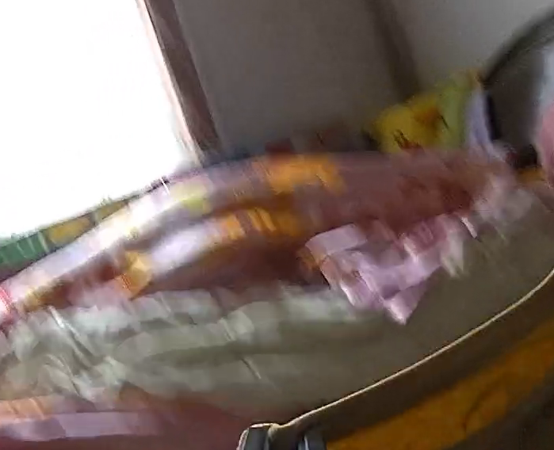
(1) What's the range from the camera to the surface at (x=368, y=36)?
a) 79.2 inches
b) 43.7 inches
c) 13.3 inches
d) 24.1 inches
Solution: a) 79.2 inches
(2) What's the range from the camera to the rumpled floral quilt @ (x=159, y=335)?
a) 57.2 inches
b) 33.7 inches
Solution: b) 33.7 inches
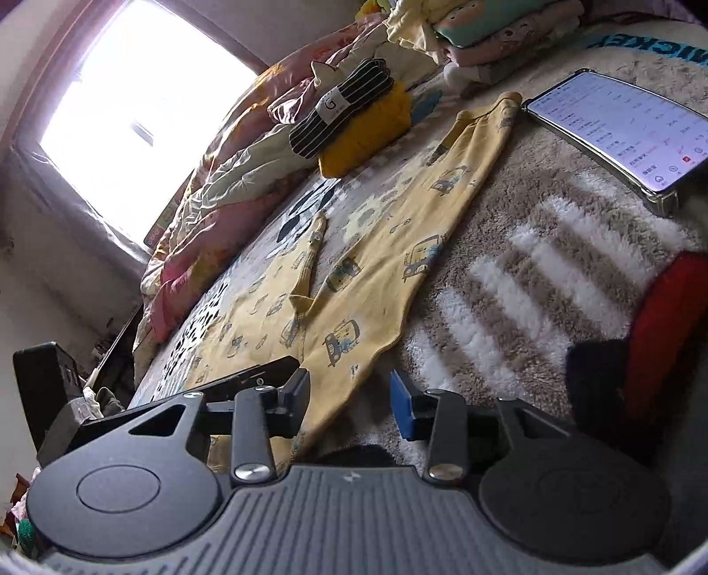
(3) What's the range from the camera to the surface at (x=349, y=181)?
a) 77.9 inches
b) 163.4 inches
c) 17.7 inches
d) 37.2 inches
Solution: c) 17.7 inches
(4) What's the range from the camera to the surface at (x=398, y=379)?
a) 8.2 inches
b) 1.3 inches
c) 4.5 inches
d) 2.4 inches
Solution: c) 4.5 inches
